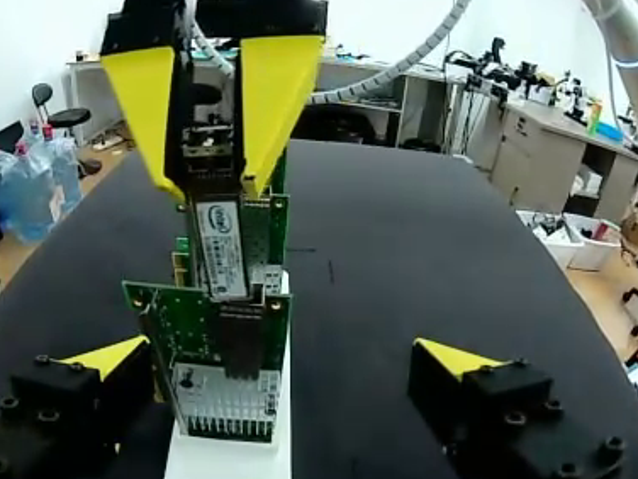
The direct distance between point (318, 45) and the optical module at pixel (224, 243) works out to 0.059 m.
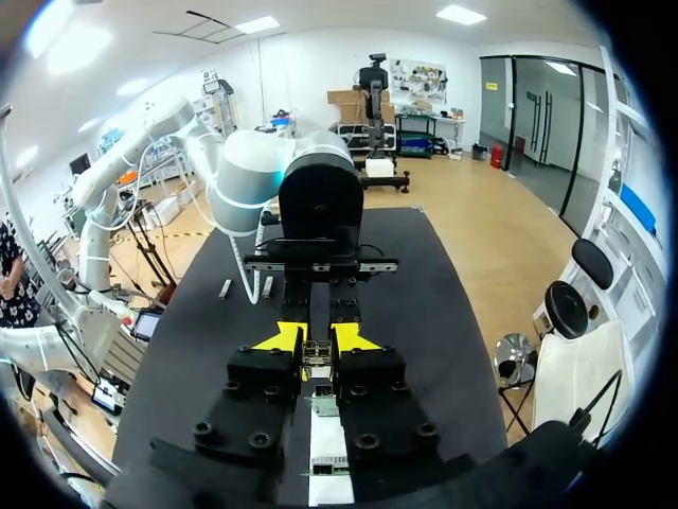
The direct distance between point (415, 281) and the module at pixel (315, 355) works out to 0.383 m.
